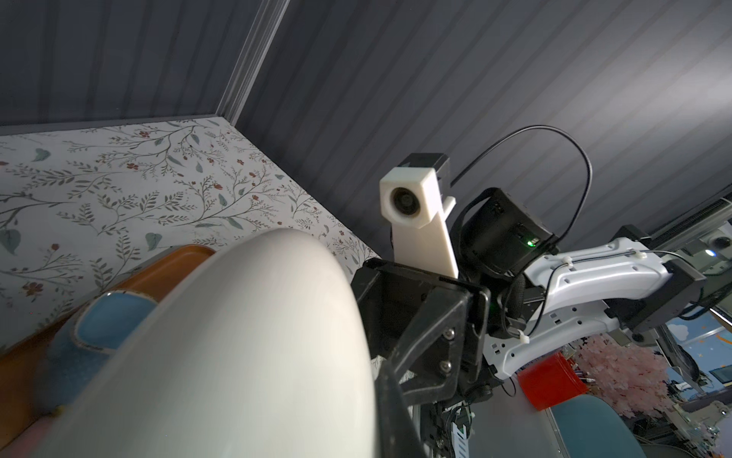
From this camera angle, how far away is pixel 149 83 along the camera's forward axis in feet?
1.58

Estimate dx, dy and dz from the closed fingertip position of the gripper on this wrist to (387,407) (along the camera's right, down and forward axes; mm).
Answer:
(6, -6, -25)

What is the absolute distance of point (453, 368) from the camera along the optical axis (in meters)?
0.17

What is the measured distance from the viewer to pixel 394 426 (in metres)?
0.07

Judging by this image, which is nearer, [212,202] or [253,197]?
[212,202]

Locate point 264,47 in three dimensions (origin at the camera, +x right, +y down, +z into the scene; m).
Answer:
(-0.251, -0.416, 0.628)

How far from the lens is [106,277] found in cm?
30.1

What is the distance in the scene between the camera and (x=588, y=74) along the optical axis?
1.715ft

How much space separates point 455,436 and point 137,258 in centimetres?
59.1

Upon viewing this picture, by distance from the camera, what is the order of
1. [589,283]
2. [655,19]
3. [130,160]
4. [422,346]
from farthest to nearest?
1. [655,19]
2. [130,160]
3. [589,283]
4. [422,346]

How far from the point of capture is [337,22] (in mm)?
581

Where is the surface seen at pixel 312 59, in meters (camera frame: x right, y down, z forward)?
(-0.132, -0.384, 0.623)

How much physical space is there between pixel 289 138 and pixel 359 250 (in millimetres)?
348

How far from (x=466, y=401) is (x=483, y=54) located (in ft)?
2.13

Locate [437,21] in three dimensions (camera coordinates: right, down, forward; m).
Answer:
(0.149, -0.408, 0.541)

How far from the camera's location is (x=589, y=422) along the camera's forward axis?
1.18 m

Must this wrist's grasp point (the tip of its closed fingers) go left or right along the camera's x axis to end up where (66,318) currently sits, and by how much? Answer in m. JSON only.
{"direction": "left", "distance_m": 0.292}

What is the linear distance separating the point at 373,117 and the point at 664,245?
73.8 centimetres

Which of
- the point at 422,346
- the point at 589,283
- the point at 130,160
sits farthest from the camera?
the point at 130,160

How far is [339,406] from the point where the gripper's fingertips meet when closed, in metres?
0.04

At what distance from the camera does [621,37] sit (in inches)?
19.37

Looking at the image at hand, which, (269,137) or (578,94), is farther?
(269,137)

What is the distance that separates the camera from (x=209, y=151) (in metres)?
0.56

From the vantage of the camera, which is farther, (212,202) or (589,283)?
(212,202)

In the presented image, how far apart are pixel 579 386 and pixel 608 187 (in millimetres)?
505

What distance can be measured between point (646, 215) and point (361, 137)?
2.297 ft

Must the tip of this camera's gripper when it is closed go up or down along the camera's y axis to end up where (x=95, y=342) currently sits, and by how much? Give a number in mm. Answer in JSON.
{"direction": "down", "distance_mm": 25}
